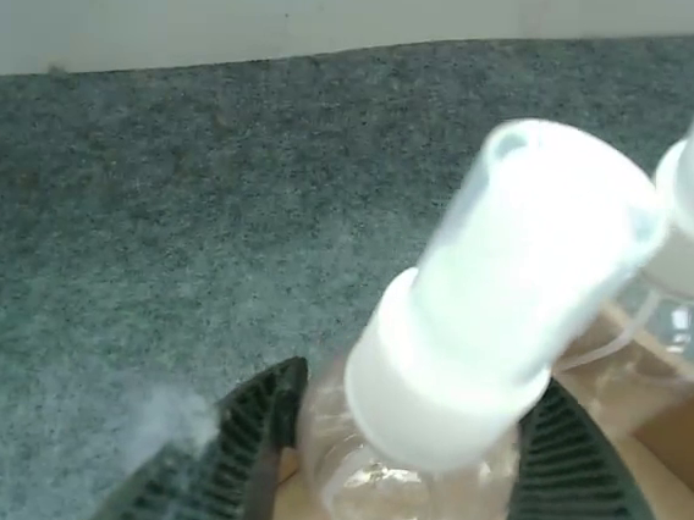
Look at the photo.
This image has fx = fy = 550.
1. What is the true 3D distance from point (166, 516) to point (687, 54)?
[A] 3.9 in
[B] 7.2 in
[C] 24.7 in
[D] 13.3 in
D
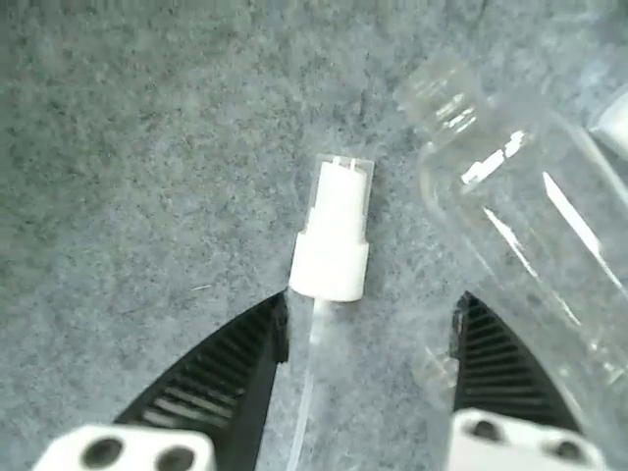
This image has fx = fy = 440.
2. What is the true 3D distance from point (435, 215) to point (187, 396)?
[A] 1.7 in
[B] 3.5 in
B
